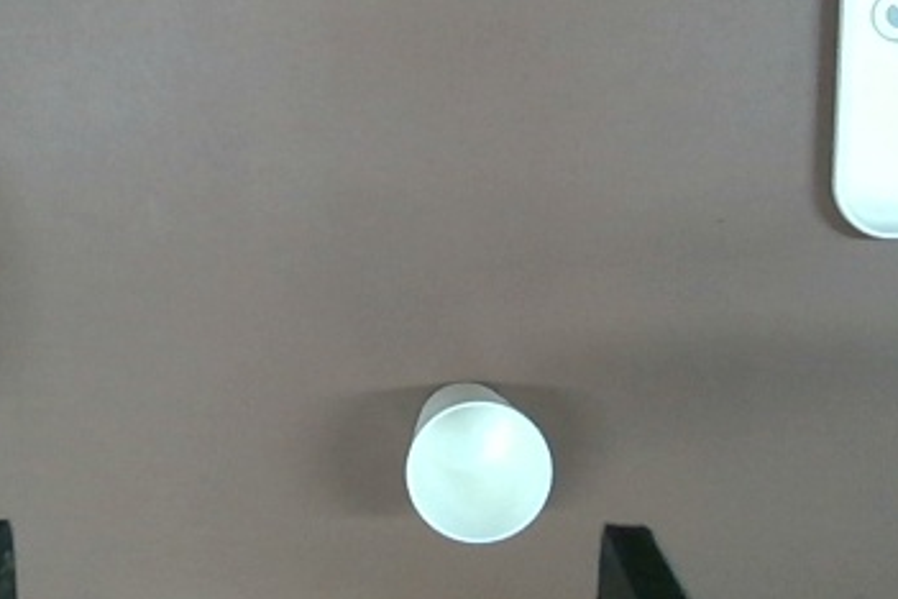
Q1. What's the minimum gripper opening that fits around the cup?
1. 0.08 m
2. 0.15 m
A1. 1

Q2. Guess how far the cup is from the lens.
1. 0.52 m
2. 0.25 m
3. 0.12 m
A2. 1

